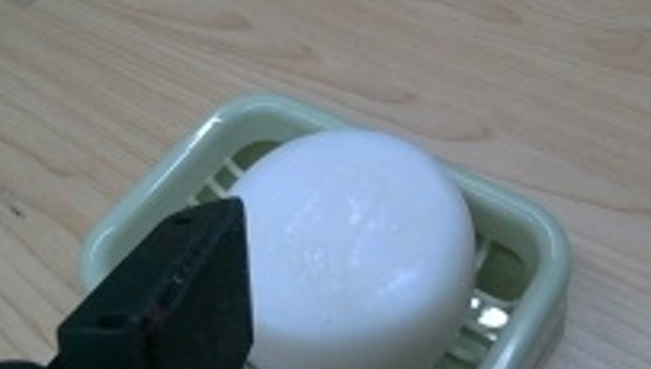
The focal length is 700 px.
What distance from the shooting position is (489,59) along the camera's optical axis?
265 mm

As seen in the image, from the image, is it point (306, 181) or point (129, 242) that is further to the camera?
point (129, 242)

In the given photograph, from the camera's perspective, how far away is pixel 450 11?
285mm

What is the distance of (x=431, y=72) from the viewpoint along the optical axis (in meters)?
0.265

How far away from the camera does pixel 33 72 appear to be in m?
0.307

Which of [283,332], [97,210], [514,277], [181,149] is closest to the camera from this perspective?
[283,332]

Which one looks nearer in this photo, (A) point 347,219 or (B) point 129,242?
(A) point 347,219

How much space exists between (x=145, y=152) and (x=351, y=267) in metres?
0.132

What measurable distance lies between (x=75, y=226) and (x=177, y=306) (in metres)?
0.187

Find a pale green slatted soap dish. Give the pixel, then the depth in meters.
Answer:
(537, 271), 0.177 meters

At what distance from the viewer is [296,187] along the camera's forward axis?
0.175 meters

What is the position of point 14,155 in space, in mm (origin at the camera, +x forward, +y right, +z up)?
(277, -115, 10)

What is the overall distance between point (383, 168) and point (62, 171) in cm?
14.4

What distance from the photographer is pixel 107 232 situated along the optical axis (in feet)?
0.665

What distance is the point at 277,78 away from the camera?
0.914 ft

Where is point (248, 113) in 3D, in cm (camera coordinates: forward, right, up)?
(22.3, -2.3, 2.2)

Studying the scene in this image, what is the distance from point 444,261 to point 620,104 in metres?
0.122

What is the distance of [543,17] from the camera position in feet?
0.898
